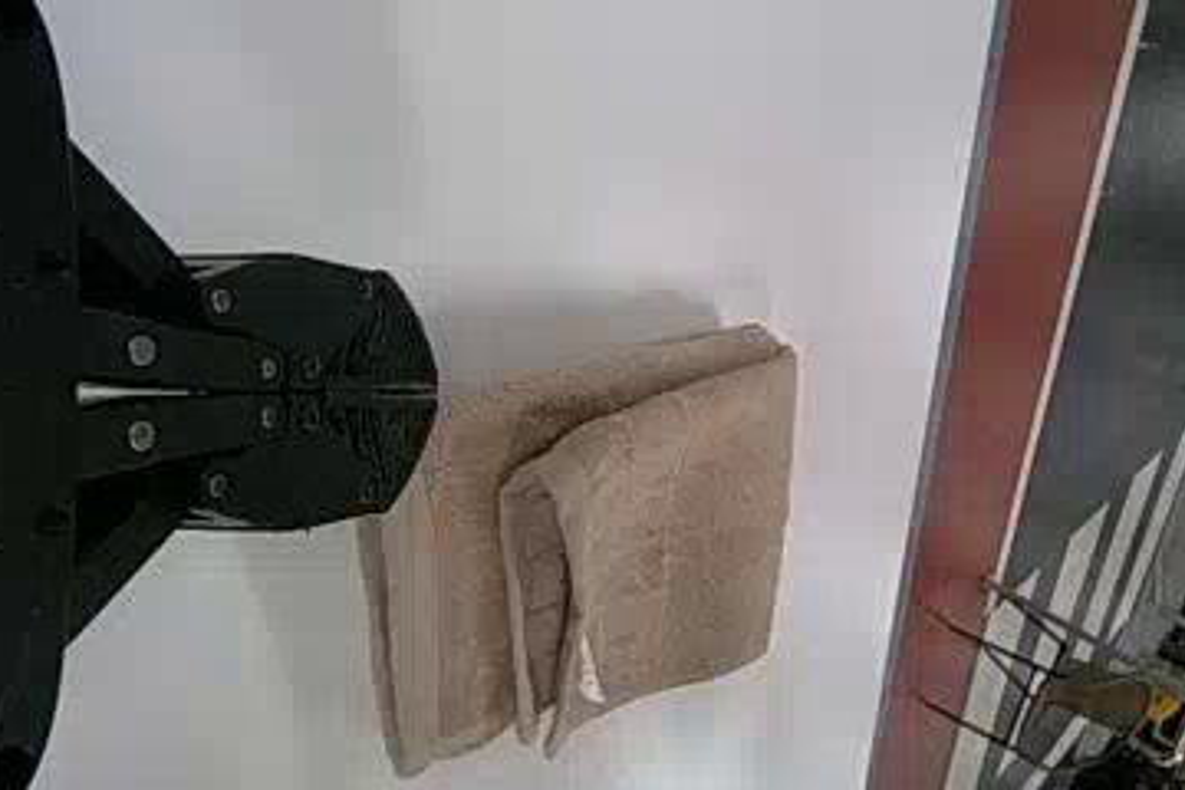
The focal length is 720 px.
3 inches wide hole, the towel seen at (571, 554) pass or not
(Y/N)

N

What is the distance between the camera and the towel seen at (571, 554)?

27.9 centimeters

